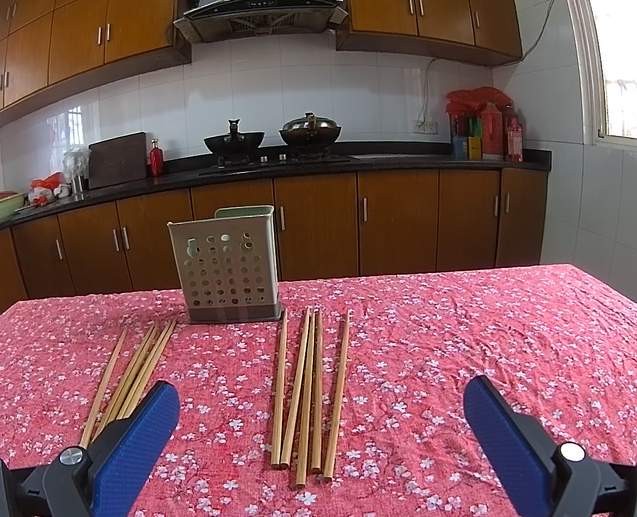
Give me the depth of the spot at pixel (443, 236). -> ~166.2cm
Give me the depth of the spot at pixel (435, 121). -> ~202.5cm
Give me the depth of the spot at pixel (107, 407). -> ~27.4cm
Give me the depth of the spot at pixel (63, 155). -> ~175.6cm
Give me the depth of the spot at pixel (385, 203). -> ~157.3cm
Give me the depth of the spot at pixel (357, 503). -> ~18.8cm
